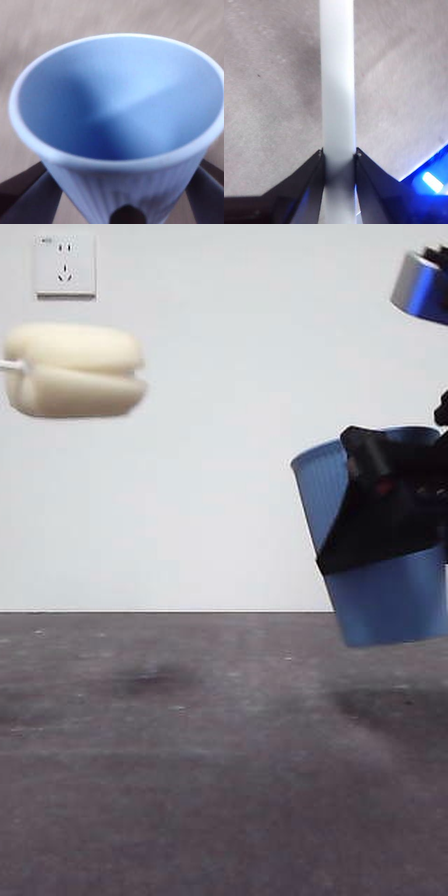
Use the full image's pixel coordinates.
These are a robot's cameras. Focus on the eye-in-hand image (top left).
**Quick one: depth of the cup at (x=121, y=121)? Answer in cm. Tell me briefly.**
13.2cm or so.

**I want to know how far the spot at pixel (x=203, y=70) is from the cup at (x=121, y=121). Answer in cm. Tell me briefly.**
Close to 6.1cm.

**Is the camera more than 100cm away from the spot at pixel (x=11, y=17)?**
no

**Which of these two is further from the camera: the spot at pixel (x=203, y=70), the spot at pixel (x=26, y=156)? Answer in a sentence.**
The spot at pixel (x=26, y=156), it's more distant.

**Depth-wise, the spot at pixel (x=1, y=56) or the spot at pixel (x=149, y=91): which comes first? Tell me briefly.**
Should be the spot at pixel (x=149, y=91).

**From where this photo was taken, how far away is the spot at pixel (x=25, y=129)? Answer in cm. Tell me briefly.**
About 6.5cm from the camera.

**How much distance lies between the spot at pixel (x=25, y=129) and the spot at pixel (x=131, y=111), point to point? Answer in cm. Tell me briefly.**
About 7.3cm apart.

